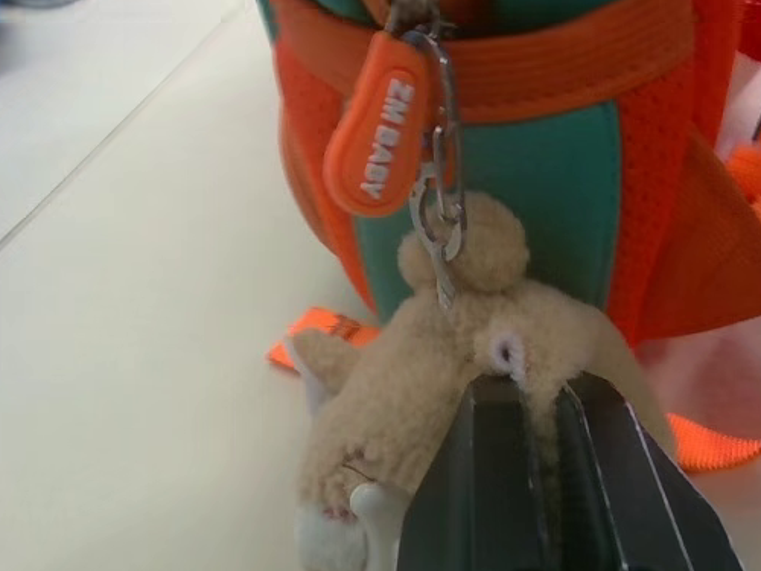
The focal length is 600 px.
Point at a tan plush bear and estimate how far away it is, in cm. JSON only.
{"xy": [394, 392], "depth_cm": 9.4}
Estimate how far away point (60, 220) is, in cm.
27.3
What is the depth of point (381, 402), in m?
0.09
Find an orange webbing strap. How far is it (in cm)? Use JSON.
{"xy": [710, 452], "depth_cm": 14.9}
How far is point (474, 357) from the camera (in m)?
0.09
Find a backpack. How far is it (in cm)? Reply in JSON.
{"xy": [594, 76], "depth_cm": 8.6}
